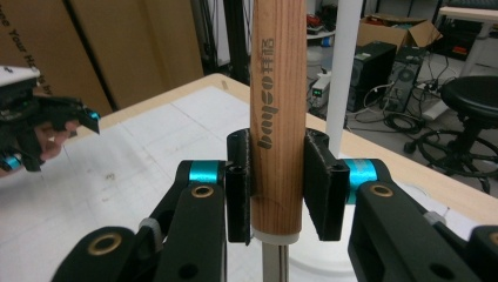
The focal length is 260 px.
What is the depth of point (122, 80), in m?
1.78
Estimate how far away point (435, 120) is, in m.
1.49
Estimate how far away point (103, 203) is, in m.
0.40
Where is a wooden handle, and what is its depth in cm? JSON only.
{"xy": [278, 22], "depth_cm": 8.7}
